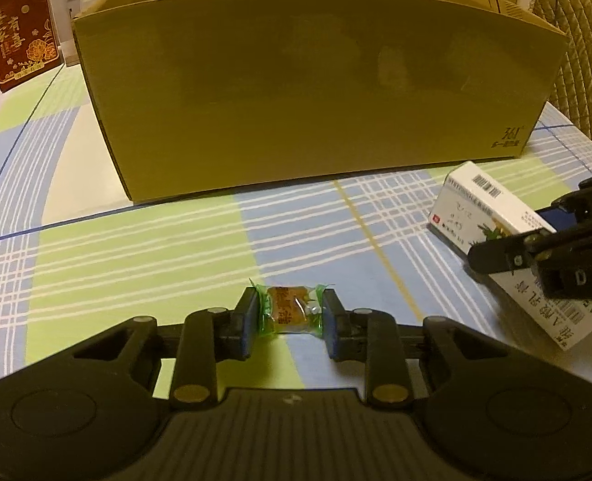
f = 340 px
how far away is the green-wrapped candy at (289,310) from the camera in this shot 0.153 meters
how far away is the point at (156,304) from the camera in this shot 0.169 meters
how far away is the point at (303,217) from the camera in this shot 0.213 meters
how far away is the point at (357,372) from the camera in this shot 0.152 meters
